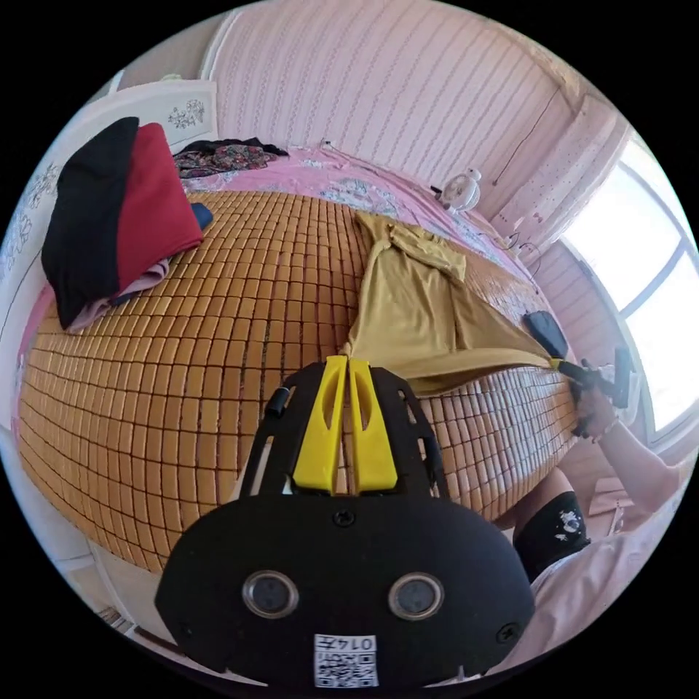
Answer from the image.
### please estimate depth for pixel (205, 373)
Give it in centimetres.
The distance between the camera and pixel (205, 373) comes out to 21.1 centimeters.

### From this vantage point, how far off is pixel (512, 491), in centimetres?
The z-distance from the camera to pixel (512, 491) is 26.5 centimeters.

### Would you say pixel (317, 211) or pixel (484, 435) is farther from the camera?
Comparing pixel (317, 211) with pixel (484, 435), the object at greater depth is pixel (317, 211).

